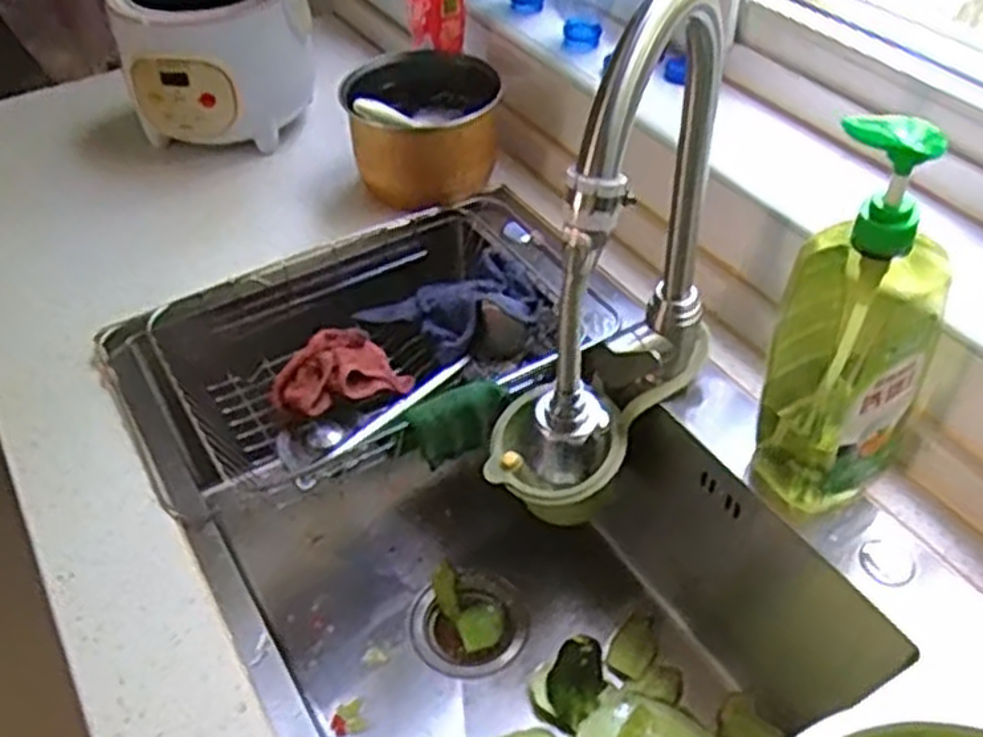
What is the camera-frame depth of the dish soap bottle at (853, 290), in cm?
61.5
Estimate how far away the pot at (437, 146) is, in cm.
96.3
